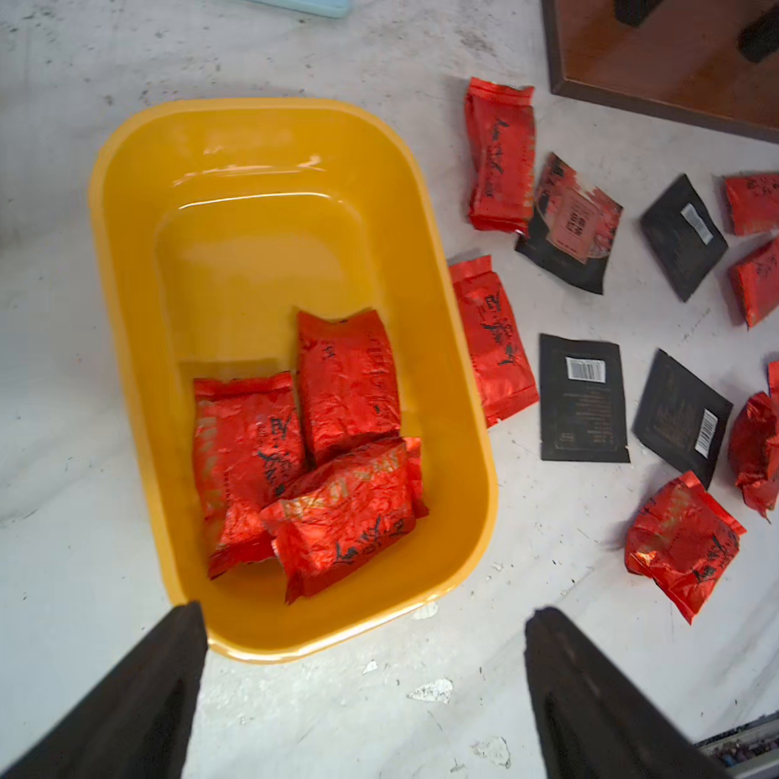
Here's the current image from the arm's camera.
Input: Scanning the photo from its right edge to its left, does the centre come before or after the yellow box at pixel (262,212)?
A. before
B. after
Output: A.
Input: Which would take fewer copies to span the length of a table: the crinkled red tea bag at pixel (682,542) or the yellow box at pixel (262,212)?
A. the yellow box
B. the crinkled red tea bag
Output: A.
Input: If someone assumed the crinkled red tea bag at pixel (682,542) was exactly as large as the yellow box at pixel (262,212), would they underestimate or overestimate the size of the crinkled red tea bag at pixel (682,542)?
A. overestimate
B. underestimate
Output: A.
